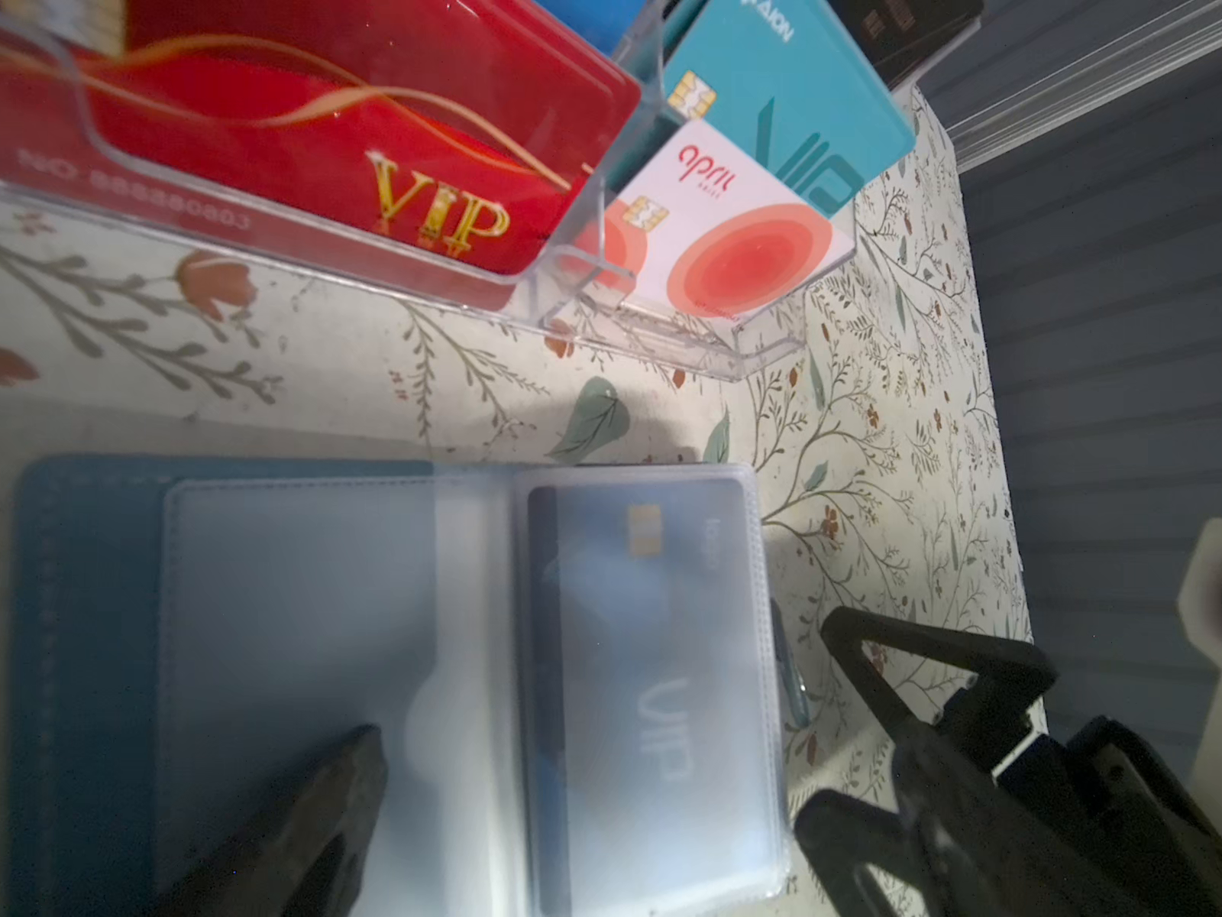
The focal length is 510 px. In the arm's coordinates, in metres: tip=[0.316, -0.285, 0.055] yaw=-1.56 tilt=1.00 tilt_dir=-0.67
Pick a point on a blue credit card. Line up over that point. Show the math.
Blue credit card: pixel (647, 657)
Spot straight below the gripper: (561, 736)
Error right in the picture ≈ 0.018 m
Error up in the picture ≈ 0.014 m
Picture right, in the arm's axes = (cos(yaw), sin(yaw)) = (cos(-1.56), sin(-1.56)) = (0.011, -1.000)
Picture up, in the arm's axes = (-sin(yaw), cos(yaw)) = (1.000, 0.011)
Move = error right · picture right + error up · picture up = 0.018 · (0.011, -1.000) + 0.014 · (1.000, 0.011) = (0.014, -0.018) m
Goal = tip + move = (0.316, -0.285) + (0.014, -0.018) = (0.330, -0.303) m
Length of the move = √(0.014² + (-0.018)²) = 0.023 m
Lined up before moving (within 0.02 m)? 0.023 ≥ 0.02, so no
